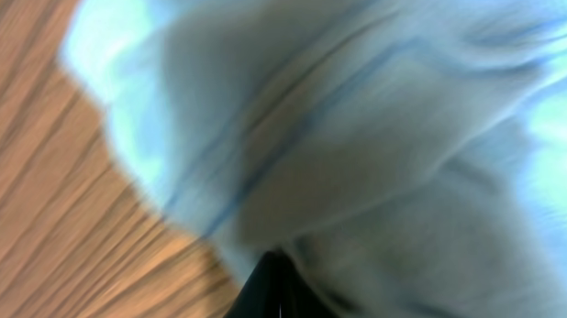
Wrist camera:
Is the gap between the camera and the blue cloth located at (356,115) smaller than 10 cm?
Yep
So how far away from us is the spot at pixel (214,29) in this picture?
I'd estimate 0.080 m.
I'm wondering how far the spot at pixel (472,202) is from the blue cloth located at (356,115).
roughly 0.043 m
